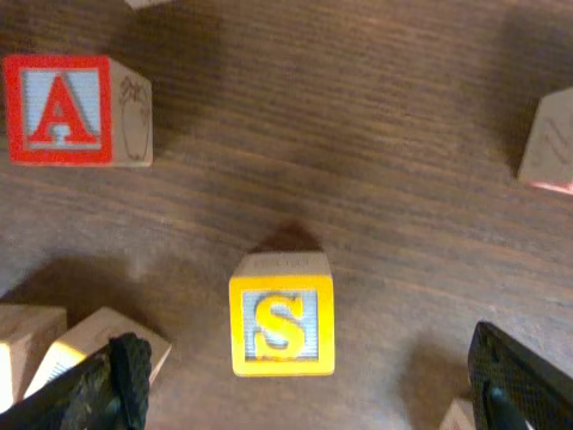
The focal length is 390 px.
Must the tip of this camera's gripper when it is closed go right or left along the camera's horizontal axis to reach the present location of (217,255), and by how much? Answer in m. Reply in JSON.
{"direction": "left", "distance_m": 0.027}

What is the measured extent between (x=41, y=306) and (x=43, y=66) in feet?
0.299

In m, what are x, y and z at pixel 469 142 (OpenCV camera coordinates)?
(0.066, -0.026, 0.137)

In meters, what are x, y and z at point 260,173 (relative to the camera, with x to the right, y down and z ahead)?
(-0.009, -0.015, 0.141)

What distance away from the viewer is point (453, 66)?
0.440 feet

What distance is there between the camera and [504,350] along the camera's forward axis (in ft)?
0.253

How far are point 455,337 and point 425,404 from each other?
2.9cm

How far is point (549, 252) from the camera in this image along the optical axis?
14.0 cm

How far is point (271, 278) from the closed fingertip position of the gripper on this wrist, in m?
0.025

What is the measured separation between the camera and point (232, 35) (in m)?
0.136

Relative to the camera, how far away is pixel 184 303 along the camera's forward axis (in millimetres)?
148

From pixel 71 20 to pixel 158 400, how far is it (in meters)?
0.145

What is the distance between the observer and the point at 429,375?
0.147 metres

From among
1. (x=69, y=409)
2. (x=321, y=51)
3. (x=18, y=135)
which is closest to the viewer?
(x=69, y=409)

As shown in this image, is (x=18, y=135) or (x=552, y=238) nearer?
(x=18, y=135)

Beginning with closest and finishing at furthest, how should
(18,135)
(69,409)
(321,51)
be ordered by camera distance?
(69,409), (18,135), (321,51)

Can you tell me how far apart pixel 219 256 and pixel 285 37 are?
82 mm

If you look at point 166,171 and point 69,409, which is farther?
point 166,171

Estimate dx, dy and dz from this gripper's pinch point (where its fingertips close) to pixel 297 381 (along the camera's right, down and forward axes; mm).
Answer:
(3, 31, 55)

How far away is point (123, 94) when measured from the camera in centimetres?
11.7

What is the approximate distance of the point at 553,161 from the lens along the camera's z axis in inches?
4.61

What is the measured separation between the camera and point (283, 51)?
0.136m

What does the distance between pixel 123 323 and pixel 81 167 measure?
0.195ft

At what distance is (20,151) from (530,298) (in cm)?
17.8

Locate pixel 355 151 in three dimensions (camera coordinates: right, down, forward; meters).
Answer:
(0.025, -0.023, 0.139)

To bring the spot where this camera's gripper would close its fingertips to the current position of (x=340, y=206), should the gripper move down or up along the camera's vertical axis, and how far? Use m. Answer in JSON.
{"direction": "up", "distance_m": 0.037}
